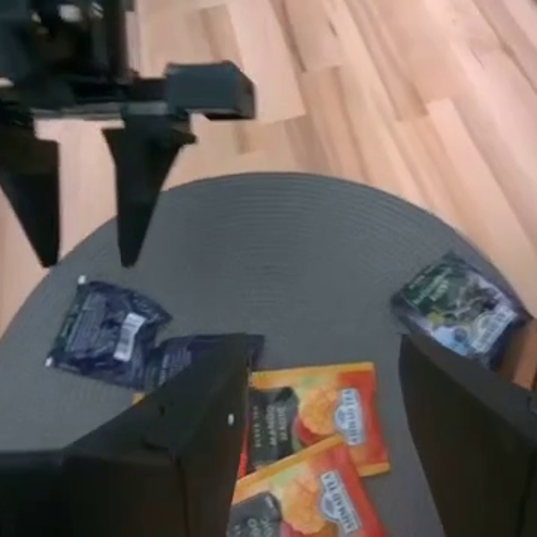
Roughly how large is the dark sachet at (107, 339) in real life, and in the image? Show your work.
Actual size ≈ 6.3 cm
Endpoints: (92, 376), (129, 290)
Size in pixels = √((129 − 92)² + (376 − 290)²) = 94 px
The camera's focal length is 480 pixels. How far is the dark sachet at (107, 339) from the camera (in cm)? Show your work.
Depth = focal length × actual size / size in pixels = 480 × 6.3 / 94 = 32.2 cm
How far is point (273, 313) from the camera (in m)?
0.327
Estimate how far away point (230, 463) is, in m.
0.083
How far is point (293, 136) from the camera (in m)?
0.398
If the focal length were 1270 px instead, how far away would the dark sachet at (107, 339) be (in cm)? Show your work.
Depth = focal length × actual size / size in pixels = 1270 × 6.3 / 94 = 85.1 cm
